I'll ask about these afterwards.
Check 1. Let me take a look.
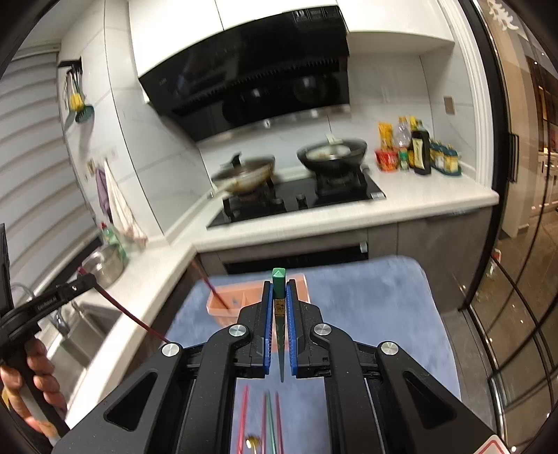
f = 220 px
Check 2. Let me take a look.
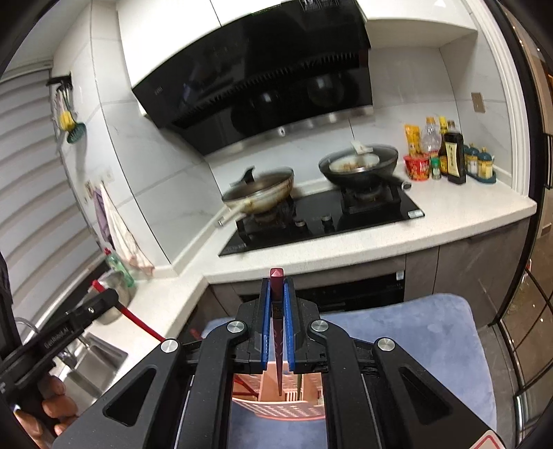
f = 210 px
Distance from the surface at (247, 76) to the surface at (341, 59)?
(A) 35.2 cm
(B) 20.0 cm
A
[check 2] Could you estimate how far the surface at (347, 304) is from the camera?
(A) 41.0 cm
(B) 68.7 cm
B
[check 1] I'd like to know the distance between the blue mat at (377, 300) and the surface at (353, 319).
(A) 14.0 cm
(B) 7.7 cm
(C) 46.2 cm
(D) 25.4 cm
B
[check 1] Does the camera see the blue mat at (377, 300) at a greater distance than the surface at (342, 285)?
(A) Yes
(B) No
B
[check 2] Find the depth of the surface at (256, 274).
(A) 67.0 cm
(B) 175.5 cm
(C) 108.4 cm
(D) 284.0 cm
A
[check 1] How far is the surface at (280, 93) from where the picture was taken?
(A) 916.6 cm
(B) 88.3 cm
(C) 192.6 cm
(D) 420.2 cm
B
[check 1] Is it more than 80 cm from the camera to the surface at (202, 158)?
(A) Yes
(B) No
A
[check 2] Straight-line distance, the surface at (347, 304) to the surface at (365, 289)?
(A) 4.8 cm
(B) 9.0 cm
B
